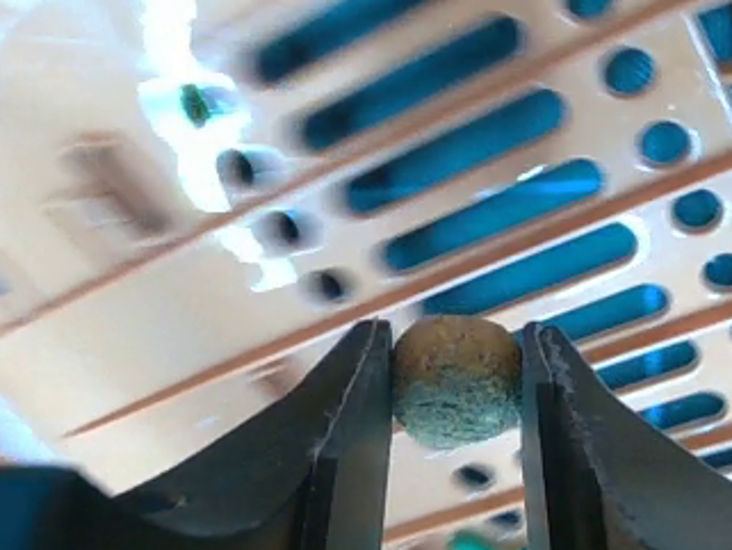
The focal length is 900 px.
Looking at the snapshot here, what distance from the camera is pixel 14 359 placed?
22.9cm

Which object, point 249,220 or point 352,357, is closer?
point 352,357

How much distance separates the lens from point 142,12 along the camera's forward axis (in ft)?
0.56

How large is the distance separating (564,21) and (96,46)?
0.296ft

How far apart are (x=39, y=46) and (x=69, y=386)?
0.289 feet

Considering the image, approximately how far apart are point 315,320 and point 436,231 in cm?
3.7

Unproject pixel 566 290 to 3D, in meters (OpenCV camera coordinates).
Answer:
(0.042, 0.003, 0.182)

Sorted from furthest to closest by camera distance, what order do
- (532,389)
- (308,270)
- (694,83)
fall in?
(308,270) > (694,83) > (532,389)

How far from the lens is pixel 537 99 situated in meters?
0.16

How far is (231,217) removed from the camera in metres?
0.19

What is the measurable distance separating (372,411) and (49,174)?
0.11 m

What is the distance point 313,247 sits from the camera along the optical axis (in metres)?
0.19

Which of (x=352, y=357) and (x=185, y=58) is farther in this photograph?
(x=185, y=58)

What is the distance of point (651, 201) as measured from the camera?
0.543ft

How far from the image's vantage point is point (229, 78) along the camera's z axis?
0.17 metres

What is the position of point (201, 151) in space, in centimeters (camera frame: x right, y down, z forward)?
(-3.3, -2.5, 18.6)

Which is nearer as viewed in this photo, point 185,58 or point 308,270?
point 185,58

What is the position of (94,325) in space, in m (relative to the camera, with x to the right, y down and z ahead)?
(-0.063, 0.011, 0.218)

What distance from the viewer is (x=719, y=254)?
171 mm

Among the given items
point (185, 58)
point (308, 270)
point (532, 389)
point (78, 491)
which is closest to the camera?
point (78, 491)

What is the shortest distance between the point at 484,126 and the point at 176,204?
0.07 metres

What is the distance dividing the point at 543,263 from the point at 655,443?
0.10 m

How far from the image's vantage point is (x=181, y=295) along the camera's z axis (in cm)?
20.8
